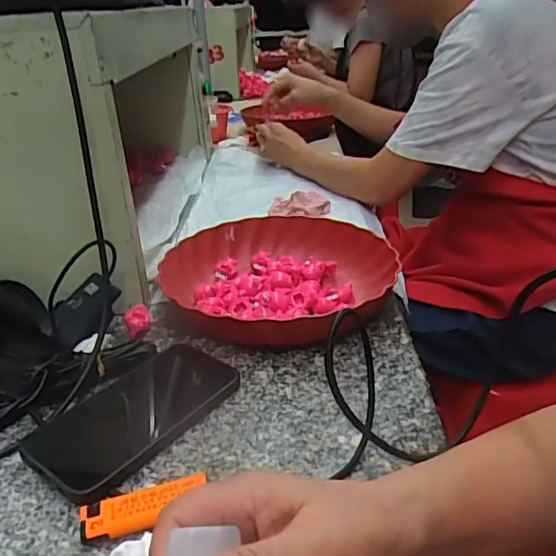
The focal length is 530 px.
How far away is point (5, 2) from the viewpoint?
0.634 metres

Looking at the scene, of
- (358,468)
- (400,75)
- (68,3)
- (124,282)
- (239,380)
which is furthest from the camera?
(400,75)

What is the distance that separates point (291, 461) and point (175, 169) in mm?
758

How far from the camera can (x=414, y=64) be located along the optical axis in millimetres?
1757

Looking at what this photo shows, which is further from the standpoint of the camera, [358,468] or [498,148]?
[498,148]

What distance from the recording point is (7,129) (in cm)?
48.1

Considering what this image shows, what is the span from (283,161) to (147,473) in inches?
30.49

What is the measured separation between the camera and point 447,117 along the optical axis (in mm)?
725

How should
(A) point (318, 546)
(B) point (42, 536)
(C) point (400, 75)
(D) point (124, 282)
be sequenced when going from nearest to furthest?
(A) point (318, 546) < (B) point (42, 536) < (D) point (124, 282) < (C) point (400, 75)

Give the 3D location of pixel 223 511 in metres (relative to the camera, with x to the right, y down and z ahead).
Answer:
(-0.024, 0.103, 0.236)

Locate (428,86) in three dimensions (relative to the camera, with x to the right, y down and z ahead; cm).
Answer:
(20.4, -26.0, 72.5)

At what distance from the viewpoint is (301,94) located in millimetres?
1173

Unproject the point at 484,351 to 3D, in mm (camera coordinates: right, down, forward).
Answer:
(301, 106, 776)

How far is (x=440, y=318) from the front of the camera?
2.565ft

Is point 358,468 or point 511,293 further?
point 511,293

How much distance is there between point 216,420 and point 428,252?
58.9 centimetres

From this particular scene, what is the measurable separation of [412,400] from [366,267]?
208mm

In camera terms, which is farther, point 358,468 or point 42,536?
point 358,468

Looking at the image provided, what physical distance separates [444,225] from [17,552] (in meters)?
0.777

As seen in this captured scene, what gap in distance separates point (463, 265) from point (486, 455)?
1.782 feet

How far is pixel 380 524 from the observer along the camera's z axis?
0.792ft

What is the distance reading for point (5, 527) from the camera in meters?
0.343

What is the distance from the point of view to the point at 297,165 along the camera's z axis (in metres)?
1.001
